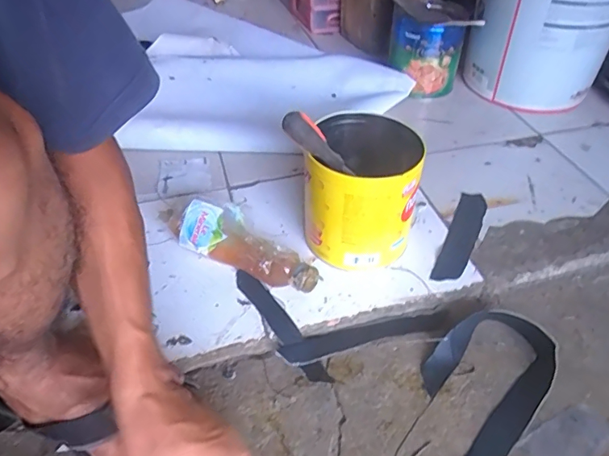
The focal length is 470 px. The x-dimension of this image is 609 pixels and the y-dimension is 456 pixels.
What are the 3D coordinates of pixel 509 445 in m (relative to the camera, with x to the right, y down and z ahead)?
(0.209, 0.222, 0.465)

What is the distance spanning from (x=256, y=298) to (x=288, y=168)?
0.273 metres

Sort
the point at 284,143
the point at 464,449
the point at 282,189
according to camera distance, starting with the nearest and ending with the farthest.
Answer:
1. the point at 464,449
2. the point at 282,189
3. the point at 284,143

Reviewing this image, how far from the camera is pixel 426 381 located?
0.526m

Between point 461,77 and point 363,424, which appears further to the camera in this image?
point 461,77

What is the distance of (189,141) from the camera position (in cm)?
82.5

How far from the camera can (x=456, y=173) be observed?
782mm

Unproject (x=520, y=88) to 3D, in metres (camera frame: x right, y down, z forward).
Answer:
(0.429, -0.278, 0.904)

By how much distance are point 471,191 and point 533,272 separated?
0.581ft

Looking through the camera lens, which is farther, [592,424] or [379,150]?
[379,150]

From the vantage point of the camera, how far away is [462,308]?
607 mm

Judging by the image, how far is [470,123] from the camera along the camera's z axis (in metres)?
0.893

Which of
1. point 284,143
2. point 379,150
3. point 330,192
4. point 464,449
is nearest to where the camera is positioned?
point 464,449

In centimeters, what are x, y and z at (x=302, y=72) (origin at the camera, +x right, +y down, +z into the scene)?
(-0.4, -31.7, 95.6)

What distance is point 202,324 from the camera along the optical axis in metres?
0.568

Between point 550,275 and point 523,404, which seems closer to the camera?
point 523,404

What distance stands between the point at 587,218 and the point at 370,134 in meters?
0.374

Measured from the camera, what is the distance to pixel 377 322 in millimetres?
588

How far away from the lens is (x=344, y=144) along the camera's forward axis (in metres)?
0.635

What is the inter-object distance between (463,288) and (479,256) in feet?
0.197

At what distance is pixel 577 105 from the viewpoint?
0.924 m

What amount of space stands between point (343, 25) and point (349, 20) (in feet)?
0.113

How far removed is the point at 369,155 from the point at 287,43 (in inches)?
22.94
